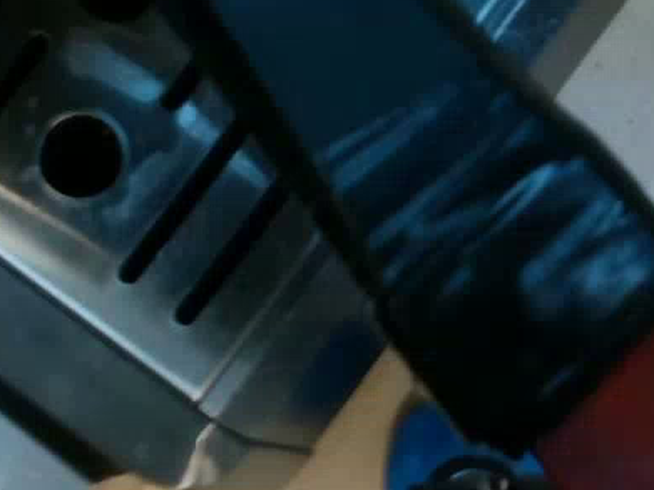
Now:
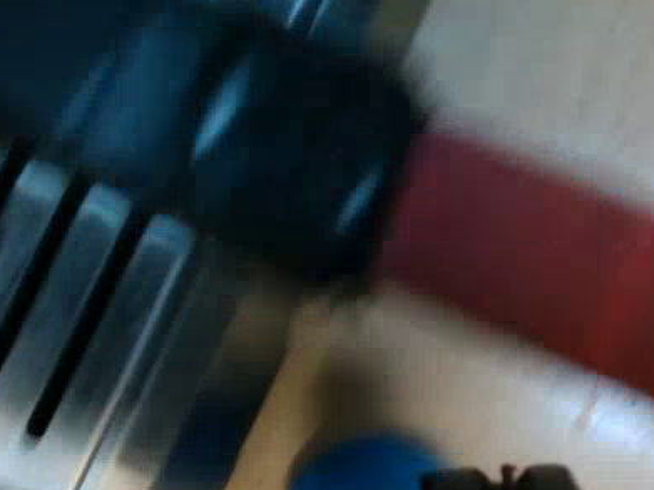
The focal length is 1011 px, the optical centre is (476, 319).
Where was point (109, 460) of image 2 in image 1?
[253, 359]
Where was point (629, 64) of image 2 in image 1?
out of view
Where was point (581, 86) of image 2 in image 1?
out of view
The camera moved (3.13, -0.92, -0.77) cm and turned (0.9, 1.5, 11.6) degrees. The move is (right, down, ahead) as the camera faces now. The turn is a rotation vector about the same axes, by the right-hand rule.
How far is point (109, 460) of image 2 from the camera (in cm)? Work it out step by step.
Match in image 1: (253, 359)
Lens distortion: small
Corrected for the turn = (253, 359) rotated by (-0.9, -1.5, -11.6) degrees = (239, 422)
Disparity in x = 239 - 109 = 130 px
Pixels from centre = 239 - 476 = -237 px
Depth = (focal length * move right - pixels from centre * move ahead) / disparity = (1011 * 3.13 - (-237) * (-0.77)) / 130 = (3164.43 - 182.49) / 130 = 2981.94 / 130 = 22.9 cm
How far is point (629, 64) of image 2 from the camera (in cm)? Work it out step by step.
Match in image 1: out of view, so can't triangulate
Estimated depth: about 29.2 cm
